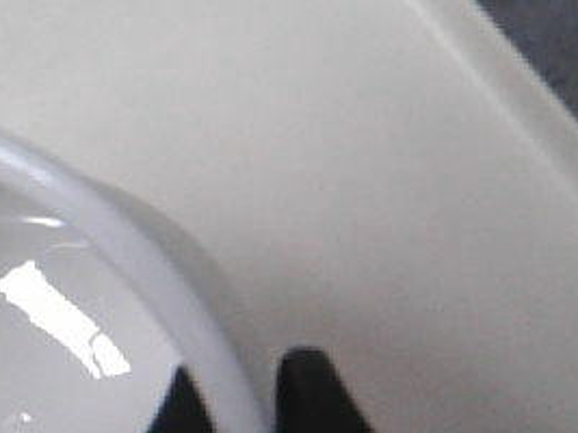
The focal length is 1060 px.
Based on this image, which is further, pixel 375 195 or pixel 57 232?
pixel 375 195

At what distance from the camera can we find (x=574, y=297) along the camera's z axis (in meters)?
0.282

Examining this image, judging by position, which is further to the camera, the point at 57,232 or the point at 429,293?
the point at 429,293

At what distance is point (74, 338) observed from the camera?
0.190m

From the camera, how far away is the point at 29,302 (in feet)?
0.620

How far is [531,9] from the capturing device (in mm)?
298

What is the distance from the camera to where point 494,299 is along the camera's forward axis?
28.1cm

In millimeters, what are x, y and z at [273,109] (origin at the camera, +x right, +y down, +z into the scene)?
(-4, -29, 285)

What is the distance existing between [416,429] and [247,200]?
0.237 ft

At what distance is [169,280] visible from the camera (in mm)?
107

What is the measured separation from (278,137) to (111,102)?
46mm

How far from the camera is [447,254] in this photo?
11.11 inches

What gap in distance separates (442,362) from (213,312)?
0.176m

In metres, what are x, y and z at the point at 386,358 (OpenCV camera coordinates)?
(0.025, 0.036, 0.277)

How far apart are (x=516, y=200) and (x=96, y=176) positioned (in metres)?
0.111

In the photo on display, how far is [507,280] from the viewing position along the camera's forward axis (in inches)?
11.09

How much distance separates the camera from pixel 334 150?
285mm

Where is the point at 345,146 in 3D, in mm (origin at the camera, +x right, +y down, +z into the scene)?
(15, -19, 285)

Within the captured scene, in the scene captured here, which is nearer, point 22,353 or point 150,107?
point 22,353

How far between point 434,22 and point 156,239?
0.651 feet

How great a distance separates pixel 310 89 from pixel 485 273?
0.220ft
